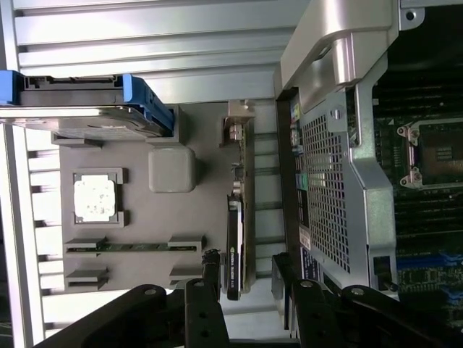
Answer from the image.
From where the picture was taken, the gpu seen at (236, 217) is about 24.6 centimetres away.
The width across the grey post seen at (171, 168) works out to 2.9 centimetres.
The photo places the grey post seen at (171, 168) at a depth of 18.1 centimetres.
